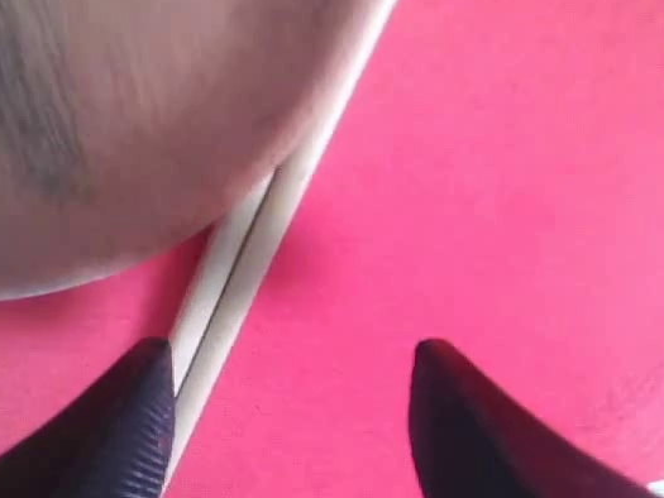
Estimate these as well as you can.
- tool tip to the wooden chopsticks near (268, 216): 3.3 cm
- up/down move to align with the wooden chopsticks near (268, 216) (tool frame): up 3.0 cm
